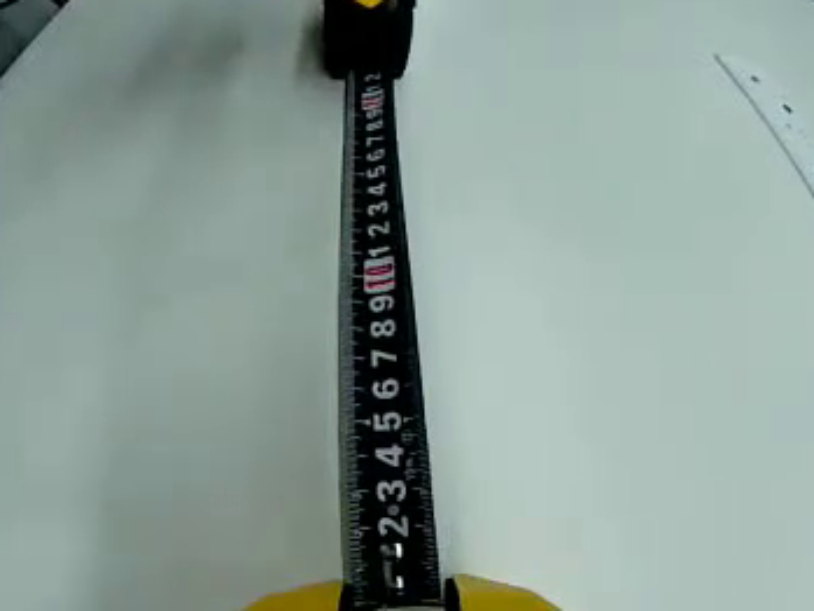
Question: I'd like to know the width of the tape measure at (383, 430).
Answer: 2.3 cm

